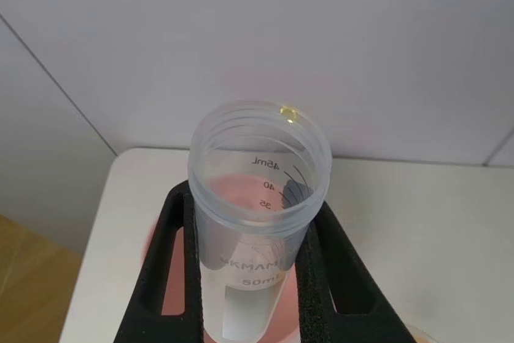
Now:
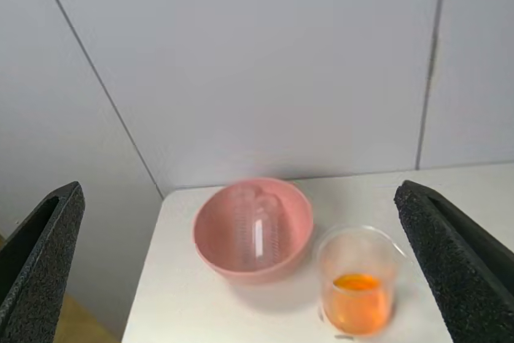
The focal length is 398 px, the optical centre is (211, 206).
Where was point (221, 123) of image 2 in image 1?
[193, 77]
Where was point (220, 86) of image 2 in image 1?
[189, 22]
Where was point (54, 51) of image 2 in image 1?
out of view
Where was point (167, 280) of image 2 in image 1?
[109, 296]
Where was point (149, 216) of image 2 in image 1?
[95, 170]
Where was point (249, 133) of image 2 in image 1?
[237, 94]
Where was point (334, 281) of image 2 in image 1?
out of view
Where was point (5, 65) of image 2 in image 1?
out of view
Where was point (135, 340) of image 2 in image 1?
out of view
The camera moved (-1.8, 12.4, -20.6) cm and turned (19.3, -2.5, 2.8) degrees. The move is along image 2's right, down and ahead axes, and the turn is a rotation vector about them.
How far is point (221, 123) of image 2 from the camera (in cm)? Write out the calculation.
Match in image 1: (193, 77)
Lens distortion: small
Corrected for the turn = (193, 77) rotated by (-19.3, 2.5, -2.8) degrees = (208, 216)
Parallax in y = 216 − 123 = 93 px
Pixels from centre = 216 − 206 = 10 px
Depth = (focal length × move down − pixels from centre × move ahead) ÷ parallax = (398 × 12.4 − 10 × (-20.6)) ÷ 93 = (4935.2 − (-206)) ÷ 93 = 5141.2 ÷ 93 = 55.3 cm
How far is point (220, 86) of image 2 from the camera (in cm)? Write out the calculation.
Match in image 1: (189, 22)
Lens distortion: small
Corrected for the turn = (189, 22) rotated by (-19.3, 2.5, -2.8) degrees = (203, 168)
Parallax in y = 168 − 86 = 82 px
Pixels from centre = 168 − 206 = -38 px
Depth = (focal length × move down − pixels from centre × move ahead) ÷ parallax = (398 × 12.4 − (-38) × (-20.6)) ÷ 82 = (4935.2 − 782.8) ÷ 82 = 4152.4 ÷ 82 = 50.6 cm
